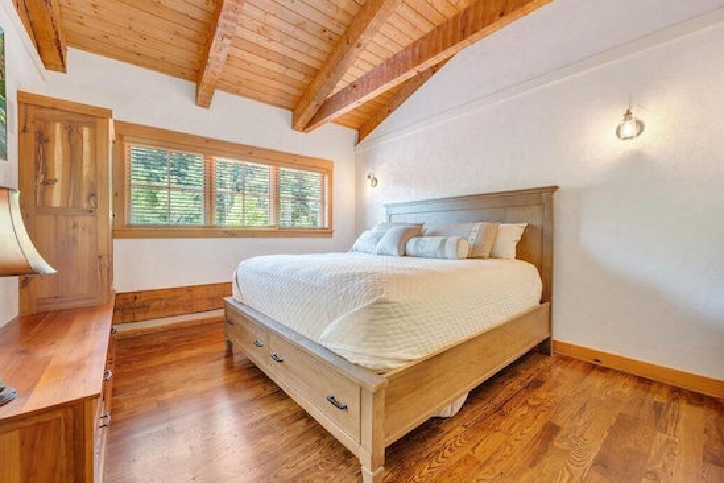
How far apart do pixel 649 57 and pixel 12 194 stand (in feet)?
11.5

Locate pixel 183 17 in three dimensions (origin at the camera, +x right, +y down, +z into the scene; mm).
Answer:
(-1609, -2023, 2741)

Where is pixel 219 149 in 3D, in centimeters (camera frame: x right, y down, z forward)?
(-165, -107, 354)

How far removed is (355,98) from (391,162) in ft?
3.53

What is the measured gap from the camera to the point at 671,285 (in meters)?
2.06

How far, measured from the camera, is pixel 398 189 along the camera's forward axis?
4.09 metres

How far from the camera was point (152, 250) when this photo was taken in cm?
320

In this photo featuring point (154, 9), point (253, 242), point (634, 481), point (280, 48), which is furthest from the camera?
point (253, 242)

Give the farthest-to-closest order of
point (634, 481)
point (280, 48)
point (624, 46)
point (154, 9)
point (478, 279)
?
1. point (280, 48)
2. point (154, 9)
3. point (624, 46)
4. point (478, 279)
5. point (634, 481)

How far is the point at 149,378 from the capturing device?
2.17 m

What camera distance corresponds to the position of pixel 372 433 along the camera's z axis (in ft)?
4.04

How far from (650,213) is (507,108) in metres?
1.49

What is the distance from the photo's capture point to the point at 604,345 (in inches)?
93.0

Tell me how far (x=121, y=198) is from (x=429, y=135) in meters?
3.39

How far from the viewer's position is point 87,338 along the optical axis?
144 cm

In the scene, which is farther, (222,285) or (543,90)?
(222,285)

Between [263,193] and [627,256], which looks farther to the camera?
[263,193]

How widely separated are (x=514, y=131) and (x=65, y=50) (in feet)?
13.4

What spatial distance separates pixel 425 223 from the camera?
11.8 feet

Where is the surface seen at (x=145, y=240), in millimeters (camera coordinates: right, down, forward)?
(-2231, -9, 3168)

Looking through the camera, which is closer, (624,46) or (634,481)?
(634,481)

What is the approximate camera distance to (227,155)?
11.8 ft

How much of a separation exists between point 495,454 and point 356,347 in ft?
2.80
